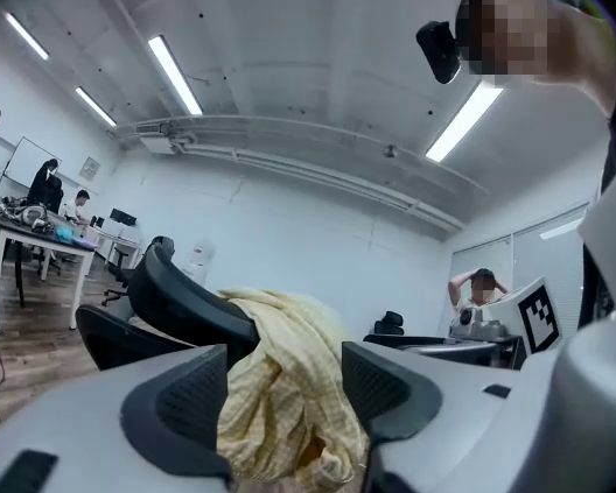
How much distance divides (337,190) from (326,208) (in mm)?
394

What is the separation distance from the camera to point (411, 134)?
7.404ft

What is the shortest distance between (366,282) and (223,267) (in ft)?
7.216

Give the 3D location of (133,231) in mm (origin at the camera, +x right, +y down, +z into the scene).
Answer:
(-3135, -340, 2297)

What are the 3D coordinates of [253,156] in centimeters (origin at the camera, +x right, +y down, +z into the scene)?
(-80.8, -140.9, 249.5)

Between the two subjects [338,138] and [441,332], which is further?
[338,138]

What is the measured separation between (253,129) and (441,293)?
420.4 centimetres

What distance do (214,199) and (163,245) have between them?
4.502 ft

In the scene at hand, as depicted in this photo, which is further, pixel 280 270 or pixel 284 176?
pixel 284 176

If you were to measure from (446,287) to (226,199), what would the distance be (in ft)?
12.640

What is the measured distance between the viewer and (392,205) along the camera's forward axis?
2.491m

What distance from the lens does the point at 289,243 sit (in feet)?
8.689

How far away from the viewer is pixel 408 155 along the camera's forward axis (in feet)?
8.017

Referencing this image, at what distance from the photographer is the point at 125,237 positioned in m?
2.124

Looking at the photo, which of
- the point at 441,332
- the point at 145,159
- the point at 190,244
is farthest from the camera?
the point at 145,159

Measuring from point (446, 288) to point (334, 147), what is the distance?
114.91 inches

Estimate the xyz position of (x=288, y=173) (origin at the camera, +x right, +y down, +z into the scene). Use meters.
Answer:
(-0.276, -1.126, 2.578)

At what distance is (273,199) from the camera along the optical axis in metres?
2.813

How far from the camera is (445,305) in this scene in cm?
224.5

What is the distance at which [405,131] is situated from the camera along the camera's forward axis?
7.382 ft

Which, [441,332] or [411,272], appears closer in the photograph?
[441,332]

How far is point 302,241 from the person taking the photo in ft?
8.733

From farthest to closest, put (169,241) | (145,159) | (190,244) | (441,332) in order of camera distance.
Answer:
(145,159) > (190,244) > (441,332) > (169,241)
